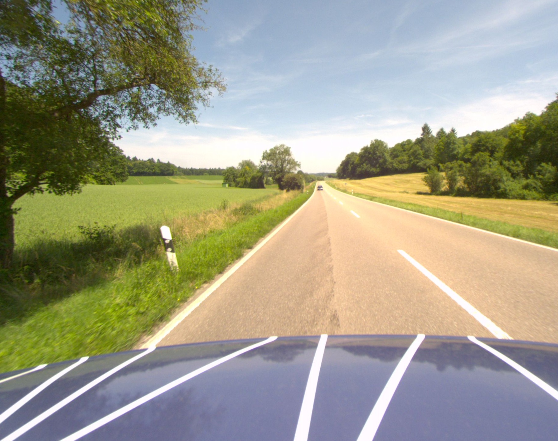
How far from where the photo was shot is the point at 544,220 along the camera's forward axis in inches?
707

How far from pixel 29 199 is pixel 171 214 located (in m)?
17.1

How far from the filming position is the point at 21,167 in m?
6.23

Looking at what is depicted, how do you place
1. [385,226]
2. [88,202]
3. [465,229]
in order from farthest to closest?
[88,202] → [385,226] → [465,229]

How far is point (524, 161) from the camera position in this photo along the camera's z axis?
4547 cm

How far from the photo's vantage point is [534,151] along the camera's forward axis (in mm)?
43858

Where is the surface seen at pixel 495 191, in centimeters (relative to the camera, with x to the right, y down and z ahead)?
(3823, -494, 4468)

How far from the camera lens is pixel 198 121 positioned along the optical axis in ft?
30.8

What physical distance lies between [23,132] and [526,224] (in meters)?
23.6

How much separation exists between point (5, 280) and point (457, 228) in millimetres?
12707

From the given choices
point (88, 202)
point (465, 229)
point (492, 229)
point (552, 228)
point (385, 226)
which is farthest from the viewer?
point (88, 202)

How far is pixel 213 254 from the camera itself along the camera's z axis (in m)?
7.67

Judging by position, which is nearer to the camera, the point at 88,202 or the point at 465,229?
the point at 465,229

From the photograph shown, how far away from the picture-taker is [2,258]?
7183 mm

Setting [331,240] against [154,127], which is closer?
[331,240]

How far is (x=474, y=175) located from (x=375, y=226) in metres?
50.3

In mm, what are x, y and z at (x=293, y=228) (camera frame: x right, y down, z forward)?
(697, 323, 12003)

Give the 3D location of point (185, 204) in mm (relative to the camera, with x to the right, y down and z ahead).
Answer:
(-8765, -1695, 29829)

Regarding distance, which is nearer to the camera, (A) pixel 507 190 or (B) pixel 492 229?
(B) pixel 492 229

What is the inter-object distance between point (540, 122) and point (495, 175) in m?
15.1

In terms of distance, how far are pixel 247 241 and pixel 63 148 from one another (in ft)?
15.4

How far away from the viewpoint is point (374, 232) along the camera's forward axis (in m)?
9.98

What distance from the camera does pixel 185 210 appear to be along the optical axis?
2687cm
